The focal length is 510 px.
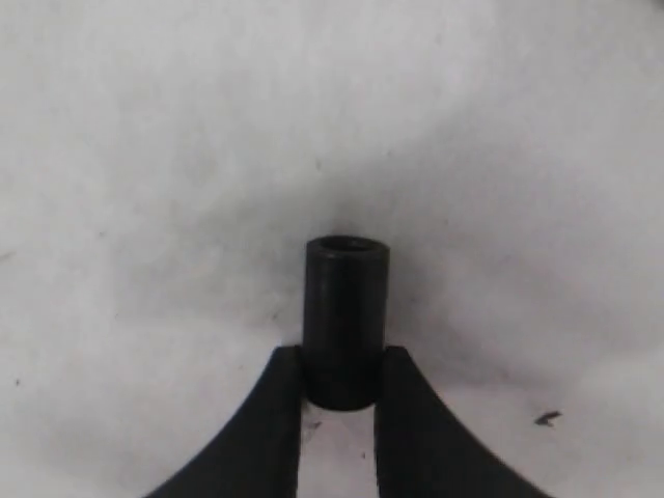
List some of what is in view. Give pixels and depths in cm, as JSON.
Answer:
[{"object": "black sleeve", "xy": [344, 321], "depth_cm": 10.2}]

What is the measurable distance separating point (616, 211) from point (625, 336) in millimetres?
35

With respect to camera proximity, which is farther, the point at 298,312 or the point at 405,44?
the point at 298,312

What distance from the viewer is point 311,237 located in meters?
0.116

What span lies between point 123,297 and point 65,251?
16 mm

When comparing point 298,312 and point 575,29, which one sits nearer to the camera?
point 575,29

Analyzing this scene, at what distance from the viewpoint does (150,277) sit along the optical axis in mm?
119

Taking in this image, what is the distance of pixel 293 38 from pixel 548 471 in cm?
13.5

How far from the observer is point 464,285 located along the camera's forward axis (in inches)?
4.82

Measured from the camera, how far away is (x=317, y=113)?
0.106 meters

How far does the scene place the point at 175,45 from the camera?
10.0 centimetres

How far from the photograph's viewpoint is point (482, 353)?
13.0 centimetres

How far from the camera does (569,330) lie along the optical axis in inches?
5.04

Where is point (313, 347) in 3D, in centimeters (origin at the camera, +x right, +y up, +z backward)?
(-0.4, -2.5, -10.6)

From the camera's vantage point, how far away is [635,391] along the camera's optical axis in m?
0.136

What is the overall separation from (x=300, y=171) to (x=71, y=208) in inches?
2.00

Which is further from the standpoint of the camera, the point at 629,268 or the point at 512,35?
the point at 629,268

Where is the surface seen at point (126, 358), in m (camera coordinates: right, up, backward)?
(-0.052, -0.033, -0.127)
